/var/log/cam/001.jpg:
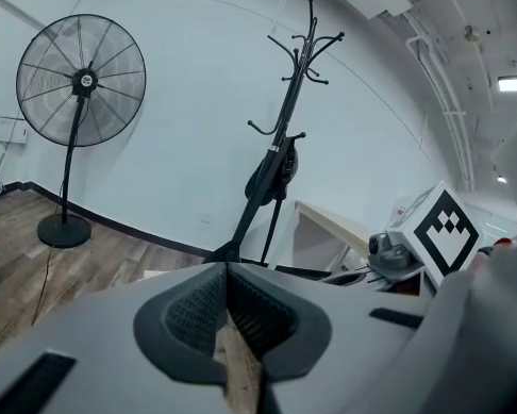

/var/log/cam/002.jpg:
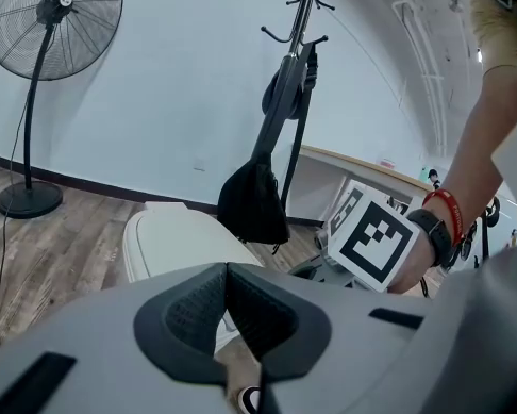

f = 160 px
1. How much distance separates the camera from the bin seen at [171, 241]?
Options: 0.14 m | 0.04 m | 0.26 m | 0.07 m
0.26 m
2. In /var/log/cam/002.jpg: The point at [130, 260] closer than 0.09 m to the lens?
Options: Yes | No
No
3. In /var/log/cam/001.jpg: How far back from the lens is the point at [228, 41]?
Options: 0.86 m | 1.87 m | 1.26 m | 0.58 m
0.86 m
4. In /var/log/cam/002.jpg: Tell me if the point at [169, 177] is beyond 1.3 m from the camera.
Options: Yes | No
No
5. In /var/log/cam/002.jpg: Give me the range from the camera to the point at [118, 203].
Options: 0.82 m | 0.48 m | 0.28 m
0.82 m
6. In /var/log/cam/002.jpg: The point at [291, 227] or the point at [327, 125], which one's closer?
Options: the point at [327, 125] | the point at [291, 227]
the point at [327, 125]
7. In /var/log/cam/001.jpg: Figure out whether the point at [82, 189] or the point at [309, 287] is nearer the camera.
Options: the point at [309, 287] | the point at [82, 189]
the point at [309, 287]
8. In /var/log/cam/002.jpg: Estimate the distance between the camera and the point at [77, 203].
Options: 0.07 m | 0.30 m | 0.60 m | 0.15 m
0.60 m
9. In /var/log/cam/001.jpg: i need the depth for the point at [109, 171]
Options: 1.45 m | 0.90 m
0.90 m
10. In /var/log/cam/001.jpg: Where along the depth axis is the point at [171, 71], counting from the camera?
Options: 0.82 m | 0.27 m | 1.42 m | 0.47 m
0.82 m
